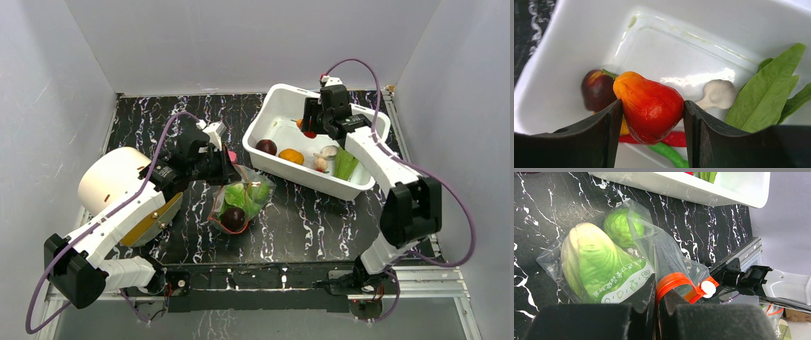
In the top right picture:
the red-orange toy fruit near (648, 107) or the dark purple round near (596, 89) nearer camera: the red-orange toy fruit
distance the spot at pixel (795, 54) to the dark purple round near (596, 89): 31.5 cm
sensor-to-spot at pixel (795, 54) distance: 21.0 cm
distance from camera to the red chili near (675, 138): 29.1 cm
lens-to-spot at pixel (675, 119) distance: 13.1 cm
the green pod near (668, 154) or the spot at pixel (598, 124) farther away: the green pod near (668, 154)
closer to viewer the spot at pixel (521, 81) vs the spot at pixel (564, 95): the spot at pixel (521, 81)
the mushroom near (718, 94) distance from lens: 28.0 cm
